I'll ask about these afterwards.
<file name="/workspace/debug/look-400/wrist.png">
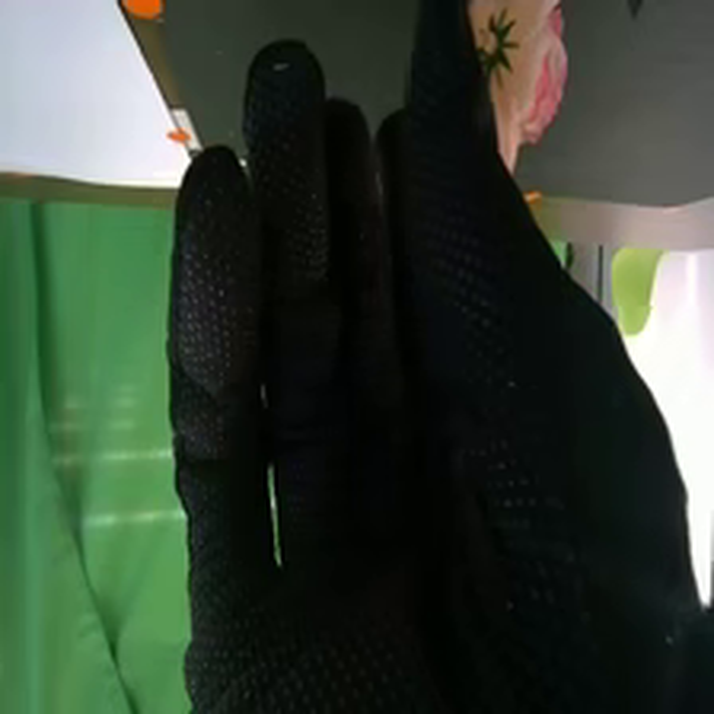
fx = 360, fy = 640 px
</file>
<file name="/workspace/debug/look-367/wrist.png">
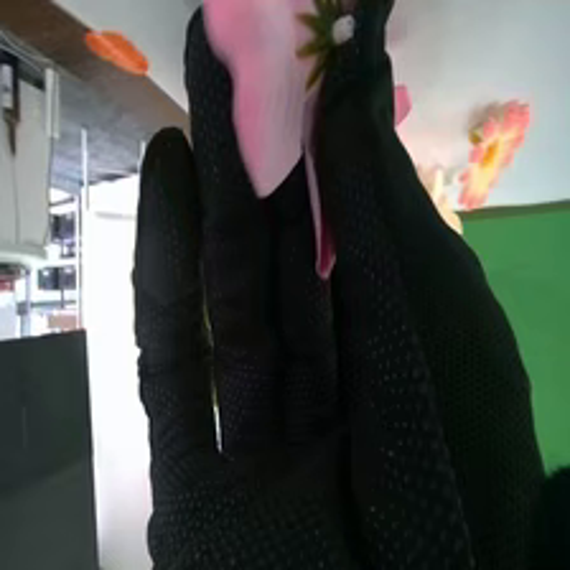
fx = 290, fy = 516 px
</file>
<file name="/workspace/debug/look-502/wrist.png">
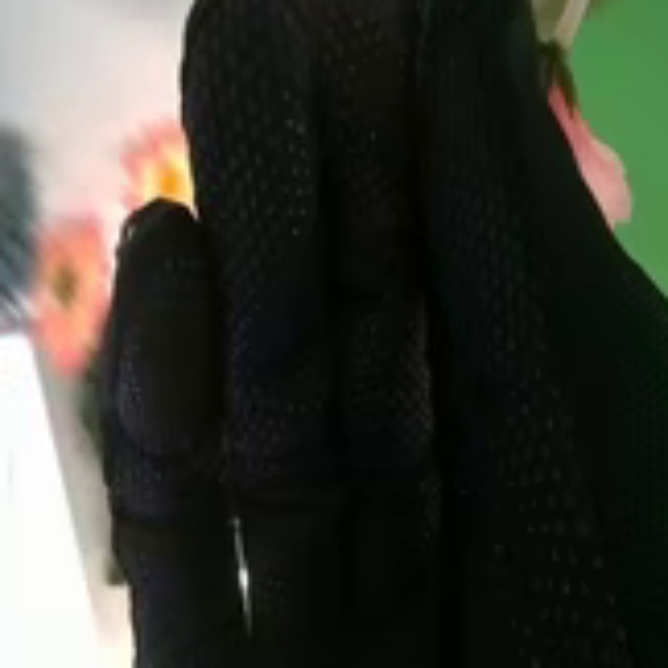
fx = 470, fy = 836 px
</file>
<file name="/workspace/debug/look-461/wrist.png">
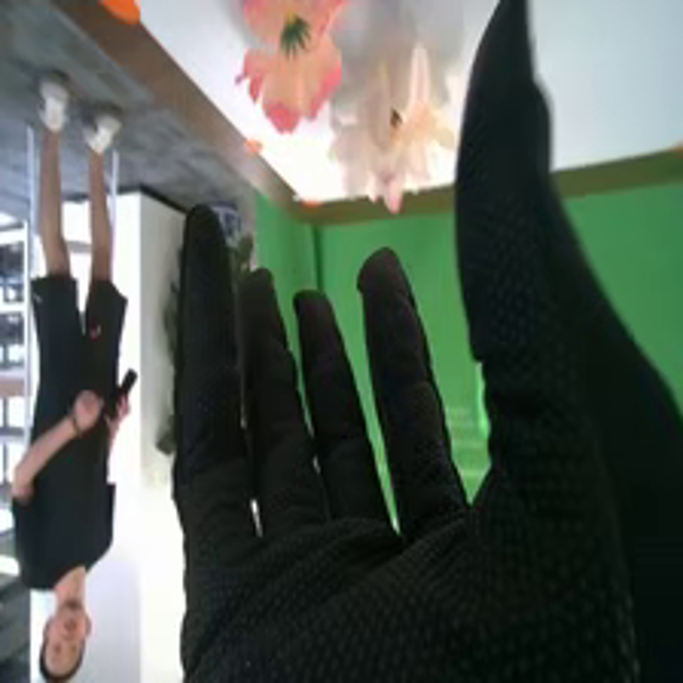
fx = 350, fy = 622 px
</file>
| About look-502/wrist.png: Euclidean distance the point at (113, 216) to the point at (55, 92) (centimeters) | 9 |
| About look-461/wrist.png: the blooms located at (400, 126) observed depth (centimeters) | 16 |
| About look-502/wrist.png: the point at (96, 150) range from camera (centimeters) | 18 |
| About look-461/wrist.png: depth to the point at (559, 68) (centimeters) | 18 |
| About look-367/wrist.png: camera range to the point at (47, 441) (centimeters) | 55 |
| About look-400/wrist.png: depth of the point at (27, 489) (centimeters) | 103 |
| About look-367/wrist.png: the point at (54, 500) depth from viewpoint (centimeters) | 56 |
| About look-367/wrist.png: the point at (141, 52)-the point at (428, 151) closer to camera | point at (141, 52) |
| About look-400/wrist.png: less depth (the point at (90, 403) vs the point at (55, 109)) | point at (55, 109) |
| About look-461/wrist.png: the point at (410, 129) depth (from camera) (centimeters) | 17 |
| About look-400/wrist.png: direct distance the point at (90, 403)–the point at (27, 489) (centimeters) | 21 |
